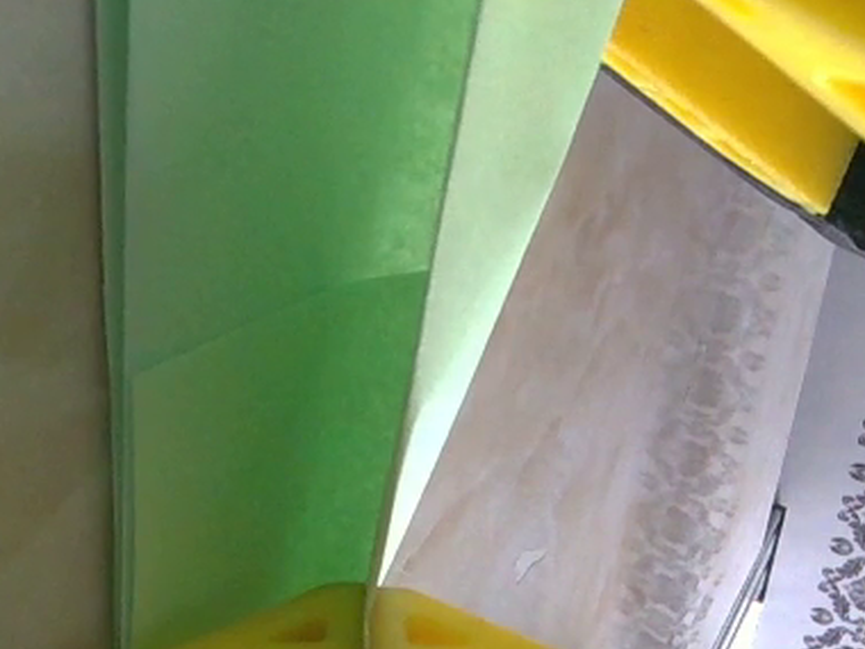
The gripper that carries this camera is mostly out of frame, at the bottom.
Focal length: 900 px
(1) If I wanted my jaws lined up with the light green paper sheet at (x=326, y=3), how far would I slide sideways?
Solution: 3 mm left.
